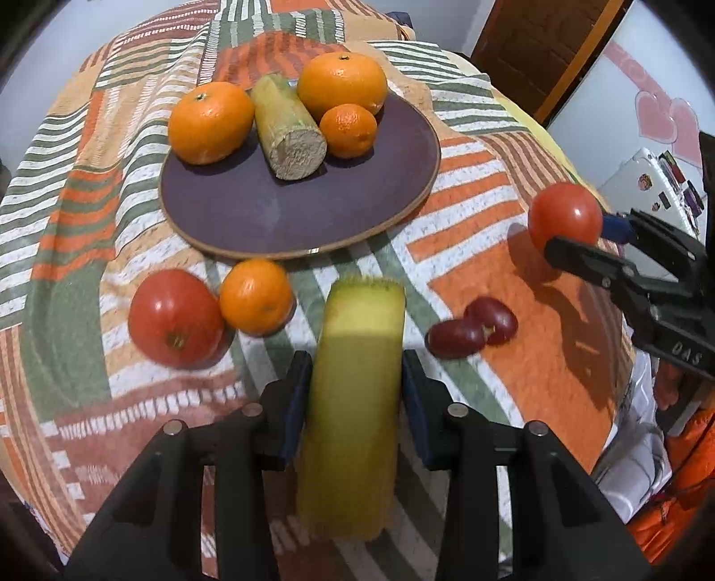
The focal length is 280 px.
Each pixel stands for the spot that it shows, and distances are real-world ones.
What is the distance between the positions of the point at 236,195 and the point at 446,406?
15.6cm

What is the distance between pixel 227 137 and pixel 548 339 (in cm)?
22.5

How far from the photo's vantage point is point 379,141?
7.01 inches

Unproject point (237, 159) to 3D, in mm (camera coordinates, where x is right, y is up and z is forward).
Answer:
(-83, 88, 160)

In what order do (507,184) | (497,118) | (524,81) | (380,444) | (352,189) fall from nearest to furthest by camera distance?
1. (380,444)
2. (352,189)
3. (507,184)
4. (497,118)
5. (524,81)

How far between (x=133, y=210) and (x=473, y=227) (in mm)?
225

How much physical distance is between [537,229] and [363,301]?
10.5cm

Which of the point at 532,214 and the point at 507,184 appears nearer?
the point at 532,214

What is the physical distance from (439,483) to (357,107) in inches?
7.95

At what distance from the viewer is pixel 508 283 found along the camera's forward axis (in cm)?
14.6

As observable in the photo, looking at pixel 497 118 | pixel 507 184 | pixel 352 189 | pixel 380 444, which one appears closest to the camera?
pixel 380 444

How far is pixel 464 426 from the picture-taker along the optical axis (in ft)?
0.222

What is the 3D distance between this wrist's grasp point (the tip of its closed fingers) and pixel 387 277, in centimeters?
4.5

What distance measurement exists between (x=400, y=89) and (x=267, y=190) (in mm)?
162

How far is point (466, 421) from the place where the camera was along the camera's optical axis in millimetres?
70

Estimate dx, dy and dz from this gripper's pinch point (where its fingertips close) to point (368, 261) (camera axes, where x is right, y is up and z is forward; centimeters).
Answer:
(0.5, 4.9, 1.5)

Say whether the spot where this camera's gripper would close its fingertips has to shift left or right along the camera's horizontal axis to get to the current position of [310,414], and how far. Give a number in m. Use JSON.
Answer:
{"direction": "left", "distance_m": 0.018}

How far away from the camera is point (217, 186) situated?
0.149 m

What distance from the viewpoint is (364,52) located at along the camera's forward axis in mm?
235

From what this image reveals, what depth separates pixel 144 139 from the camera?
5.74 inches

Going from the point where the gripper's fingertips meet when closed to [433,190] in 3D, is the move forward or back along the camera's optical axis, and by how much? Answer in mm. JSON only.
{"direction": "forward", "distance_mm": 33}

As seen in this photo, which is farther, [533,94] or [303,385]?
[533,94]

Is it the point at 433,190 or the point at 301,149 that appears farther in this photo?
the point at 433,190

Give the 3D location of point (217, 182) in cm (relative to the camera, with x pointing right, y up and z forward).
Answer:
(-9.0, 6.8, 15.0)

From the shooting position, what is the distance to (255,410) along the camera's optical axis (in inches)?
2.92

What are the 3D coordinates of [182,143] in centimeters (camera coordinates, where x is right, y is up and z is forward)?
(-11.1, 9.1, 12.9)

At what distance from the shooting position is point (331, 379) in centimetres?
9.6
